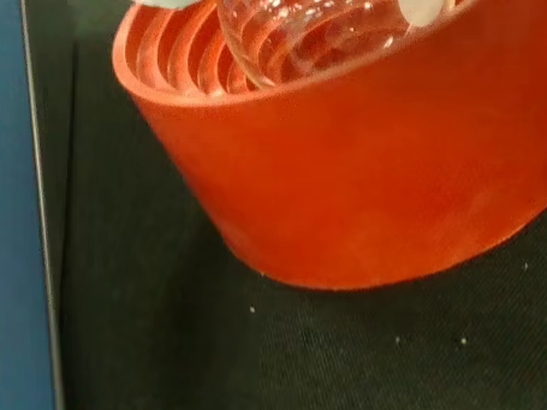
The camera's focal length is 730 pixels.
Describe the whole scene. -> A large red object with smooth outer sides and a ribbed inside sits on a dark, textured surface with a few pale specks on it. Something clear and shiny, with a rounded shape, is at the top of the photo inside the red object. A blue strip runs down the left edge.
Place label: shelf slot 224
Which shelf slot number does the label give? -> The label gives shelf slot 224.
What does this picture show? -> It shows a close view of a red object with a ribbed inside, holding something clear and rounded, on a dark surface.
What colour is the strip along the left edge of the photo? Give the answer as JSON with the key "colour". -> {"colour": "blue"}
The spot at pixel column 476, row 65 to the red ribbed stand near column 381, row 170, how far? -> 0.023 m.
